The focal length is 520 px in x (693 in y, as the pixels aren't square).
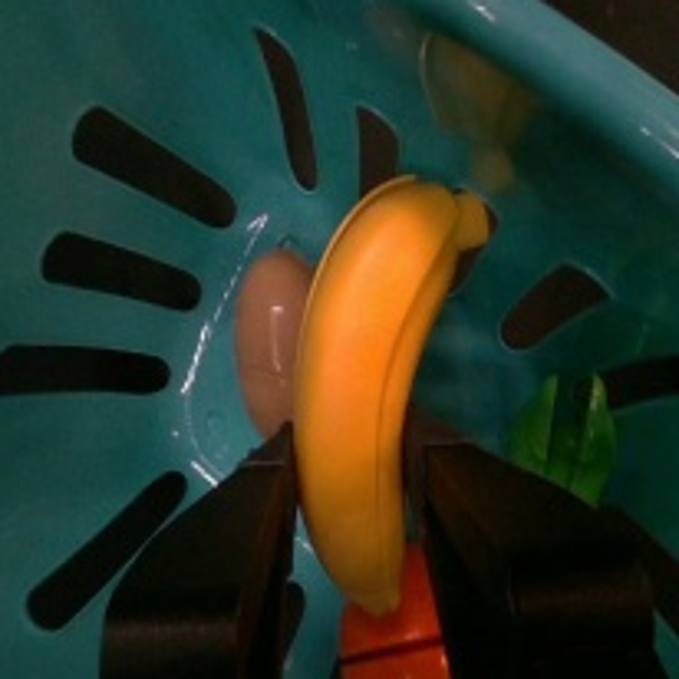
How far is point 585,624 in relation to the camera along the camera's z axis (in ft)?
0.232

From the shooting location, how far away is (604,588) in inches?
2.81

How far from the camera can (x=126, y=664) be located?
0.068 metres

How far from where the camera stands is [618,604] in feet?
0.233

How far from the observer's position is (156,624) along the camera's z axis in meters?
0.069
